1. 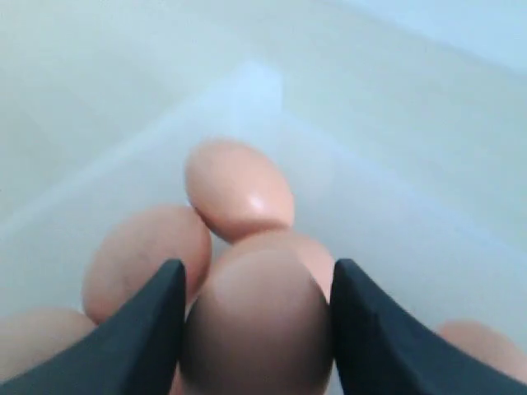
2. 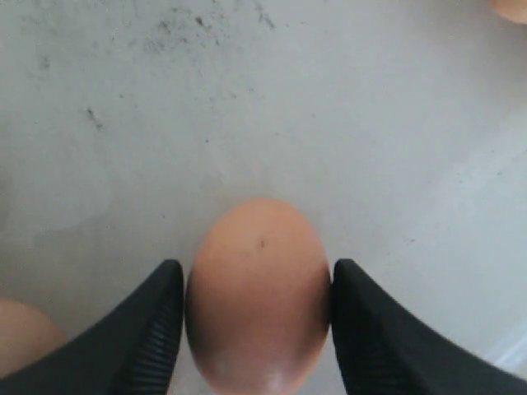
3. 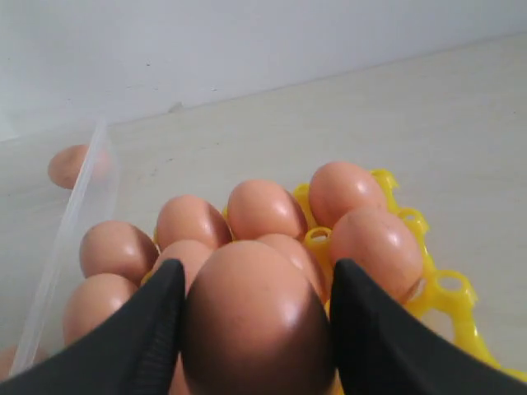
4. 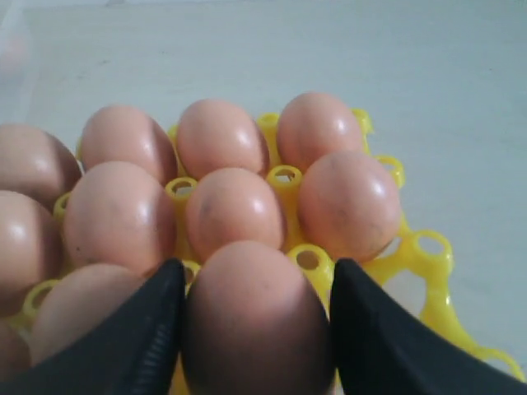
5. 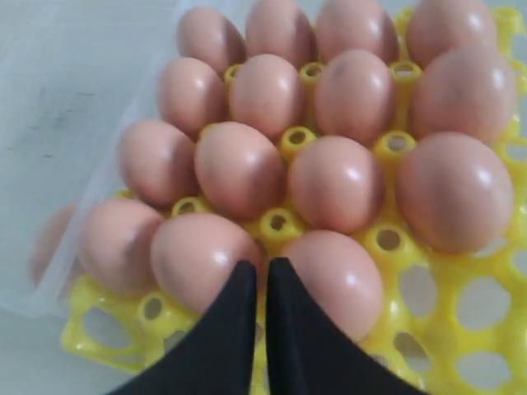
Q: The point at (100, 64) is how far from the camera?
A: Approx. 370 mm.
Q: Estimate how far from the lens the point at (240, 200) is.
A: Approx. 151 mm.
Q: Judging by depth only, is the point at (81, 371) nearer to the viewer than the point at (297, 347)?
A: Nope.
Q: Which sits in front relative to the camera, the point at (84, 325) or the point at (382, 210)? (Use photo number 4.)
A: The point at (84, 325).
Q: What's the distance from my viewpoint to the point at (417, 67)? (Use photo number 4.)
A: Approx. 342 mm.
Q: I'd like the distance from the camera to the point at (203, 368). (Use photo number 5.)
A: Approx. 67 mm.
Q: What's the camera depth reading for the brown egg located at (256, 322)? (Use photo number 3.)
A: Approx. 94 mm.
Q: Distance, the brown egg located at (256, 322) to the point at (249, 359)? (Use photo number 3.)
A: Approx. 8 mm.
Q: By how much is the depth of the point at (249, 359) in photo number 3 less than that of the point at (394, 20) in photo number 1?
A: 276 mm.
